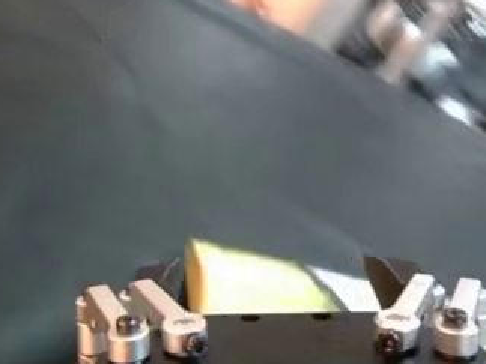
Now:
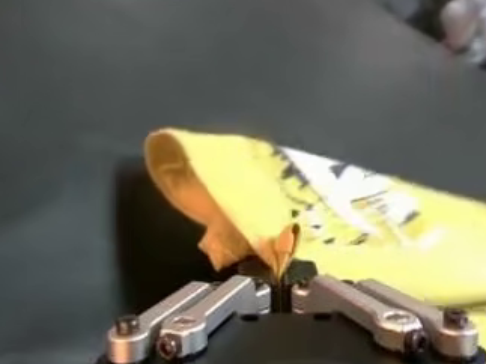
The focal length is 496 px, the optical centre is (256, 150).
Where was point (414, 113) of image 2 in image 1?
[471, 214]
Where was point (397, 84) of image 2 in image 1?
[453, 183]
